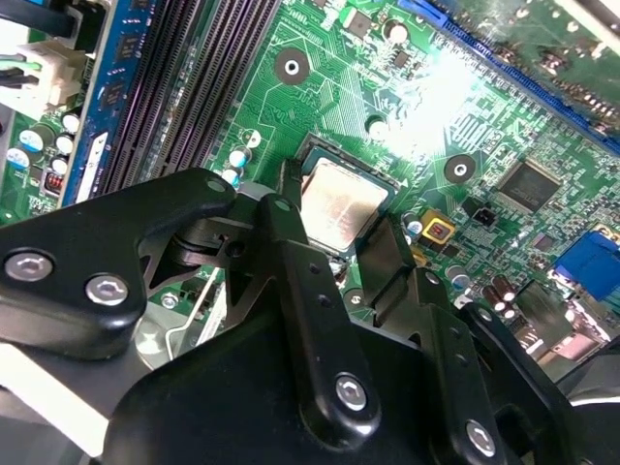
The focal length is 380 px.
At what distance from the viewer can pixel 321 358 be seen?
0.219 feet

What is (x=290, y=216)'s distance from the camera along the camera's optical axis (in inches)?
4.31

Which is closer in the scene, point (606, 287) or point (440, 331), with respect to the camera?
point (440, 331)

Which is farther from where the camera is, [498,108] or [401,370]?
[498,108]

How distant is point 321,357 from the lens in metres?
0.067

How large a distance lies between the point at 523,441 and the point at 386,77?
0.115 m

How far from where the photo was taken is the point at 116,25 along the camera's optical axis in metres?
0.098

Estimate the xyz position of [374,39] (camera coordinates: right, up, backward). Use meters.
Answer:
(0.022, 0.064, -0.128)

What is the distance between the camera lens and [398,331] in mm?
110

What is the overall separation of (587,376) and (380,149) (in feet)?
0.356

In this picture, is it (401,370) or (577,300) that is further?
(577,300)

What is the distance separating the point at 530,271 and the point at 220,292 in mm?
143

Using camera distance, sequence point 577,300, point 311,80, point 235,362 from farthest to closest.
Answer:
point 577,300
point 311,80
point 235,362

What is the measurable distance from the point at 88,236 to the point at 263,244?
0.136 feet

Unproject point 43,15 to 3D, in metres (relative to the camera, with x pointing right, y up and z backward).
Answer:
(-0.068, 0.055, -0.097)

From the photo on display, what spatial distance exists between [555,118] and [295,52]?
0.099 metres

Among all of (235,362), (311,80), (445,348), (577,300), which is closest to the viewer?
(235,362)

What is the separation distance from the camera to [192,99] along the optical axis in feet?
0.443

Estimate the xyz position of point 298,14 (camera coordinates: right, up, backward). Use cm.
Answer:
(-0.3, 7.1, -12.4)

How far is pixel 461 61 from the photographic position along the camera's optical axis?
5.17 inches

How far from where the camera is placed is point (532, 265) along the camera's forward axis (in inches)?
6.87

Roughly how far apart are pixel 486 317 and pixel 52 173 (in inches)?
6.31

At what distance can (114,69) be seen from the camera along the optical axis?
110 mm
